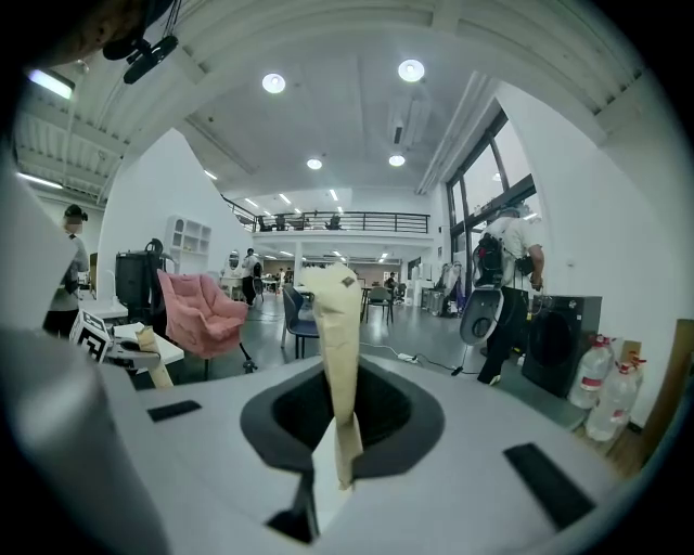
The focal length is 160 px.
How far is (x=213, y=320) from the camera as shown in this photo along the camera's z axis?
1.238 meters

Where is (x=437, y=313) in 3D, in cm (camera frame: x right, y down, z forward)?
(244.4, 103.9, 398.9)

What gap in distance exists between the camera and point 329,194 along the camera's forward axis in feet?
23.468

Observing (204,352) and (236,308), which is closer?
(204,352)

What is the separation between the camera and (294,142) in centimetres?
461.3

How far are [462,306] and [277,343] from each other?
4.202 meters

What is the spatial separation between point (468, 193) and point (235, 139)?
25.615 feet

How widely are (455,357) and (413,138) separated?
5292 millimetres

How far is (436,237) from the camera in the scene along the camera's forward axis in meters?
5.167

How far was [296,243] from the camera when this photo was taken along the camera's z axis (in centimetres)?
629.8

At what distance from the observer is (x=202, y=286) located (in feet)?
4.404

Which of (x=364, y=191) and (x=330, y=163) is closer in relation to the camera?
(x=330, y=163)

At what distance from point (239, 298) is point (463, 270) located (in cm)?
601.0

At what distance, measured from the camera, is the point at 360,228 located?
6.343m

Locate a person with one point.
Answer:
(508, 283)

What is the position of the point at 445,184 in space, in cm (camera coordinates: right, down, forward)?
(338.4, -310.5, 467.9)

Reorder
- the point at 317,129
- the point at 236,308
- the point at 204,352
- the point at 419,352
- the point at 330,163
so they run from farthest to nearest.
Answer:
the point at 330,163 > the point at 317,129 > the point at 419,352 > the point at 236,308 > the point at 204,352

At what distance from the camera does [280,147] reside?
4.807m
